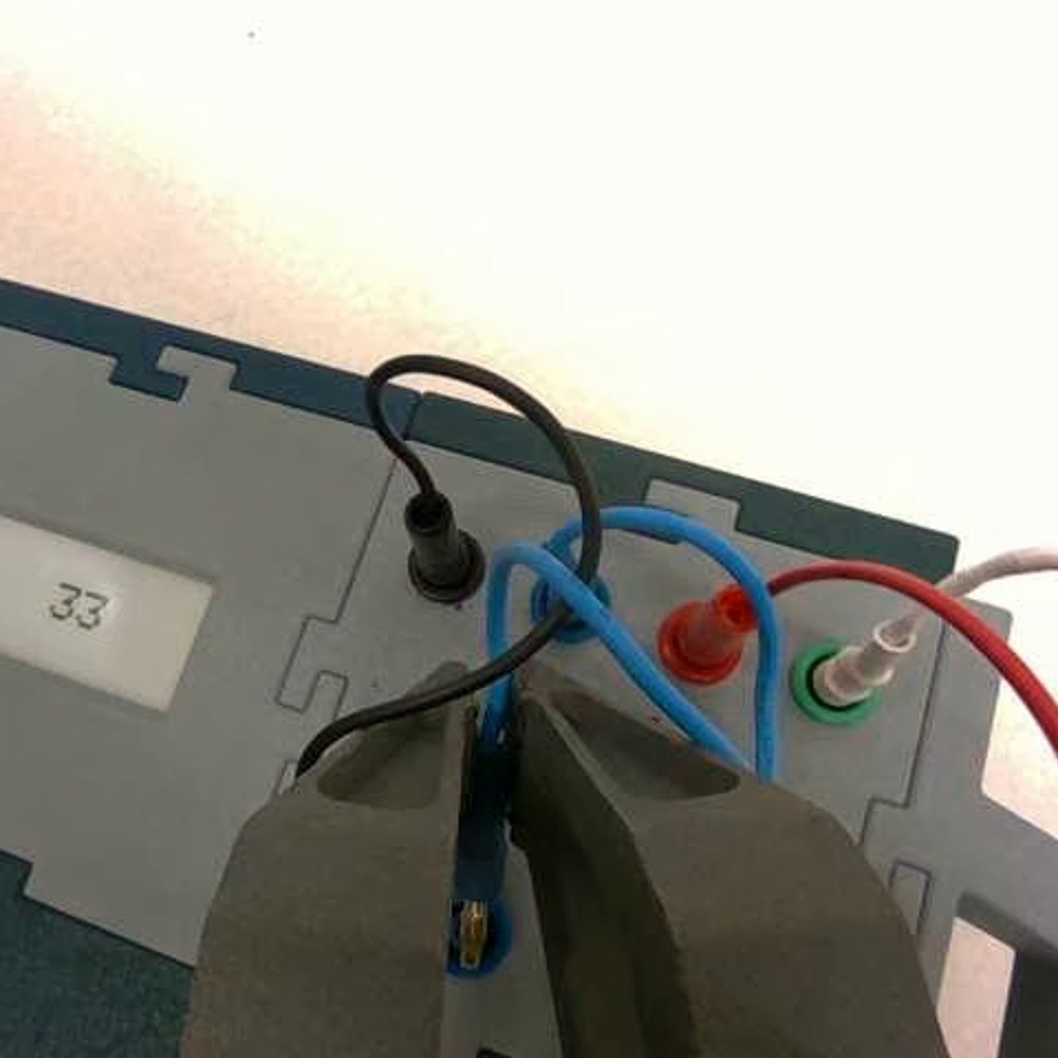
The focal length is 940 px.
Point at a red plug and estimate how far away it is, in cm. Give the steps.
Pixel: (710, 627)
Endpoints: (693, 600), (724, 677)
Apparent size = √((724 − 693)² + (677 − 600)²) = 83 px
True size ≈ 1.4 cm
Distance from the camera = focal length × true size / apparent size = 940 × 1.4 / 83 = 15.9 cm
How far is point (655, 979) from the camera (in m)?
0.075
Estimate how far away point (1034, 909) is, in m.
0.147
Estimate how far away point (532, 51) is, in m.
0.310
